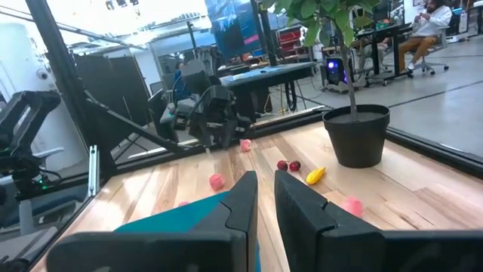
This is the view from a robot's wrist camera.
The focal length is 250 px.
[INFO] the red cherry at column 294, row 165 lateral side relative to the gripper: Right.
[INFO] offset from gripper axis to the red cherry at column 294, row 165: 9.8 centimetres to the right, 18.1 centimetres down.
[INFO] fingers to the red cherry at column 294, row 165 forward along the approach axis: 36.4 centimetres.
